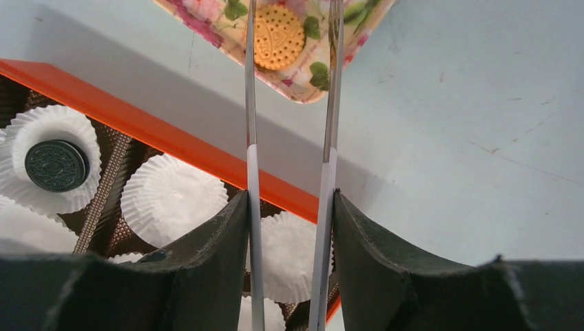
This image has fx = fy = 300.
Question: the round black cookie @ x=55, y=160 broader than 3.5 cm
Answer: Yes

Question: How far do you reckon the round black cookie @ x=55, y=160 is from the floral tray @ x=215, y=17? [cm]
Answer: 18.2

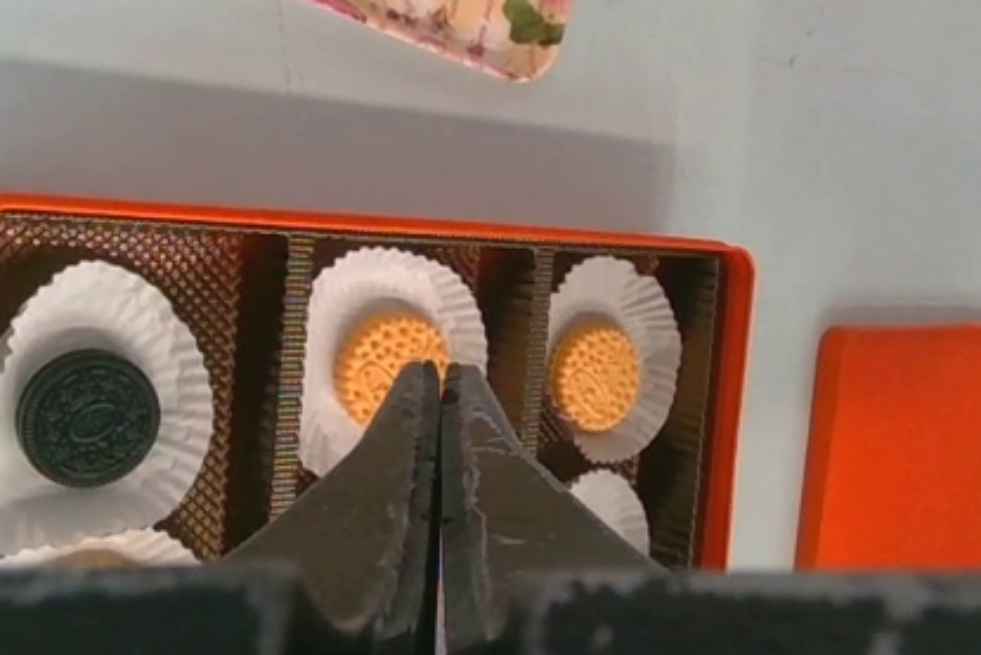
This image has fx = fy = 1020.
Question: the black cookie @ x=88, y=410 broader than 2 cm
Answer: Yes

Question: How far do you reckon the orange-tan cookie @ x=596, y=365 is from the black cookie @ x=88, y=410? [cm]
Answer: 22.1

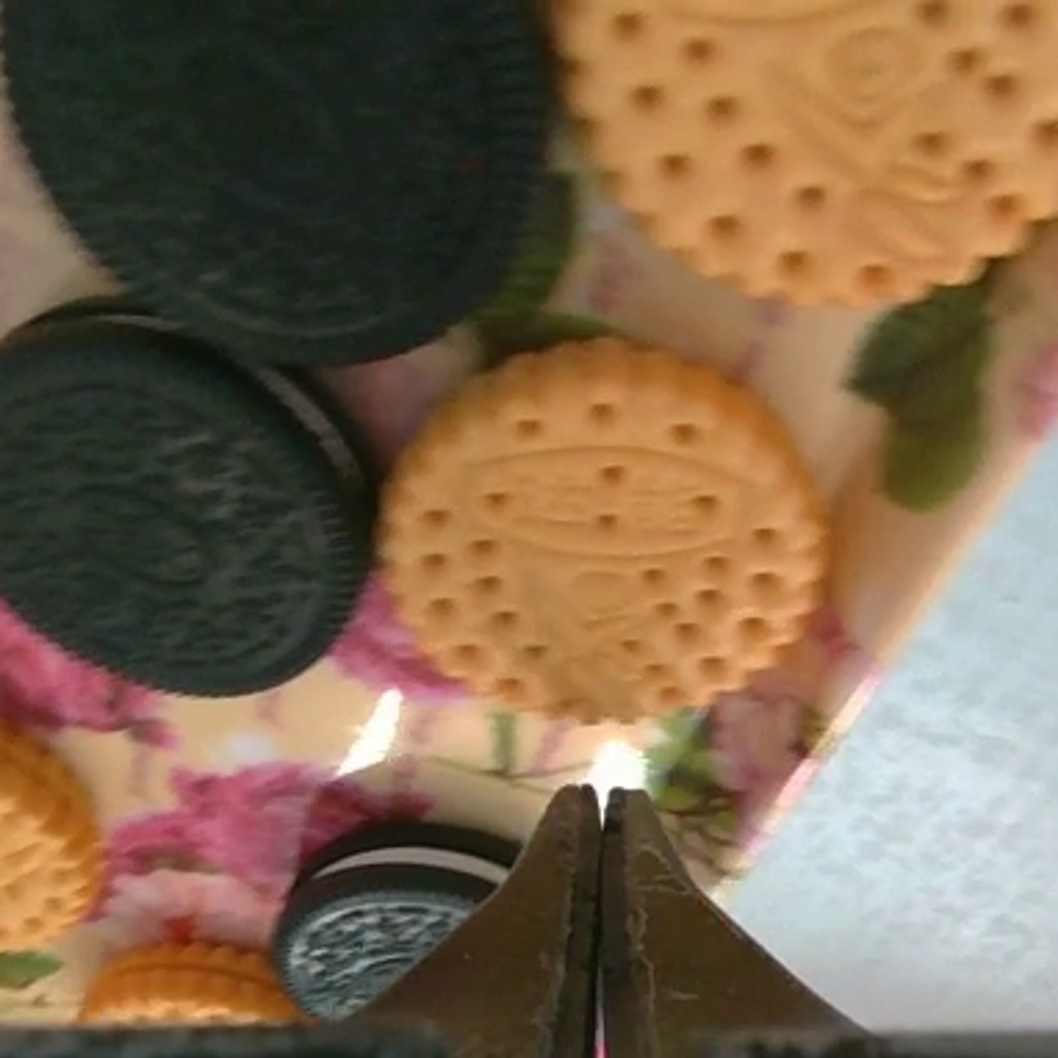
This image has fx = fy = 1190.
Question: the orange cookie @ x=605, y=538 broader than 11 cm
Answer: No

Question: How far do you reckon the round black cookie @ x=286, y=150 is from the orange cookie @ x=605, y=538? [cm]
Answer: 4.7

